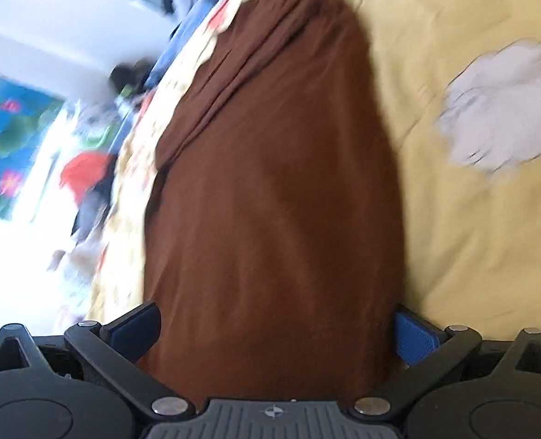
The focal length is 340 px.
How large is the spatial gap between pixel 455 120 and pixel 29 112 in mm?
3032

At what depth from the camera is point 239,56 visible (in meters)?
0.403

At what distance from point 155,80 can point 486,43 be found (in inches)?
51.48

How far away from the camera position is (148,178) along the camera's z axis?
2.173ft

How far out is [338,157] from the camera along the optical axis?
0.691 feet

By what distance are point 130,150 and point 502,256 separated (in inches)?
38.33

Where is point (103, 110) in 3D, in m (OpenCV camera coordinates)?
(-1.337, -0.875, 2.433)

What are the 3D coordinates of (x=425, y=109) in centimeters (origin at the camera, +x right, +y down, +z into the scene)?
(8.3, -6.0, 16.6)

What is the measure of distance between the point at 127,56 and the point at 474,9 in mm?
3203

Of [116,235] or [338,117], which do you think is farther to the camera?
[116,235]

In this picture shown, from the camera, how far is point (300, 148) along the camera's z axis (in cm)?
24.7

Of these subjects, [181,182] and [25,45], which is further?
[25,45]

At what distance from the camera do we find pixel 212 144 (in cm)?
39.3

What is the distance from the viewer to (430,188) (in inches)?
5.98

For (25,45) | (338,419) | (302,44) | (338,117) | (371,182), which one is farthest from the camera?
(25,45)

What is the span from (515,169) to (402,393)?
0.356ft

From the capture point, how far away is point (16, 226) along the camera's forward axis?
1.946m

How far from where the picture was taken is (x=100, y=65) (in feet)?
8.985

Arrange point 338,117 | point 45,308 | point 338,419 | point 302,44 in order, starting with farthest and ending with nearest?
point 45,308 > point 302,44 > point 338,117 > point 338,419

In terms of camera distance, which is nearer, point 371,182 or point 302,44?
point 371,182

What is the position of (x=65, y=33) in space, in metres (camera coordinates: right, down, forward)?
(-1.828, -1.671, 2.349)

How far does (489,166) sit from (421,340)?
83 millimetres

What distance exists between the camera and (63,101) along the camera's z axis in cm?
244.1
